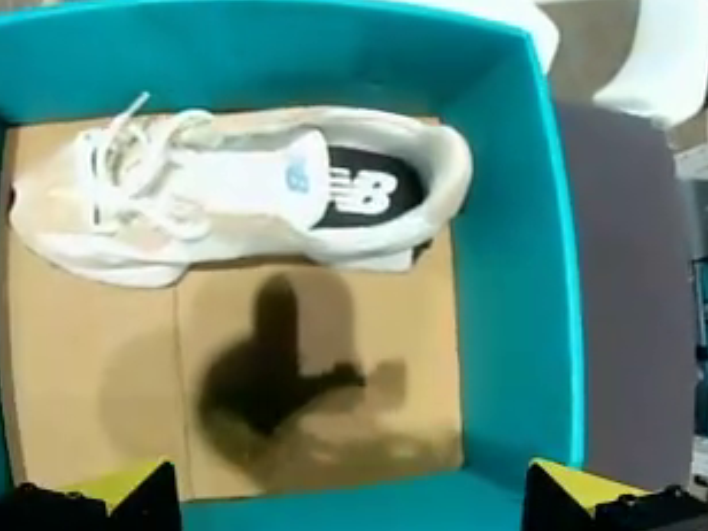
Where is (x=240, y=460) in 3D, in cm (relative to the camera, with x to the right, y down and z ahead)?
(-8.0, 13.7, 31.4)

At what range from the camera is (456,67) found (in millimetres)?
304

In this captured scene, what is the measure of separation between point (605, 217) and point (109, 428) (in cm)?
47.2

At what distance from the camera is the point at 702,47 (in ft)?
1.714

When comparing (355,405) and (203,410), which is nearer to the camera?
(203,410)

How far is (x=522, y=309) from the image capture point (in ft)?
0.937

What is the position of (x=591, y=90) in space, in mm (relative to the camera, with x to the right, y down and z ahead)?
(815, -611, 1448)

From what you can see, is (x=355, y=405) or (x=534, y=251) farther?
(x=355, y=405)

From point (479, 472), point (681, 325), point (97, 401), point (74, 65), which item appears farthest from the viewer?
point (681, 325)

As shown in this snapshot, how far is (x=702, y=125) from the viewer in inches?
66.30

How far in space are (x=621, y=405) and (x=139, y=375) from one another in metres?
0.430

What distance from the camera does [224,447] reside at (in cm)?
31.3

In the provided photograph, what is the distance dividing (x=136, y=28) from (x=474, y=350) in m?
0.306

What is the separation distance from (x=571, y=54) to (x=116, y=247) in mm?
1664

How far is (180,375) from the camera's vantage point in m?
0.312

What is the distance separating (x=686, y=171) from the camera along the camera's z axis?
99.2cm

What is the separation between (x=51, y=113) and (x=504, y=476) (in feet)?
1.367

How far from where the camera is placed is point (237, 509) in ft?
0.950

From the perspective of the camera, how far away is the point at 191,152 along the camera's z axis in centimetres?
25.0

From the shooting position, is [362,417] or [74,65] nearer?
[74,65]

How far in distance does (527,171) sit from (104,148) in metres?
0.242

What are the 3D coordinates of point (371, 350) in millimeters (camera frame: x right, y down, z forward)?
(13, 62, 348)

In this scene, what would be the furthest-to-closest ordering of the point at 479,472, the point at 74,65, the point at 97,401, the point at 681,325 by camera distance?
the point at 681,325 > the point at 479,472 > the point at 97,401 > the point at 74,65
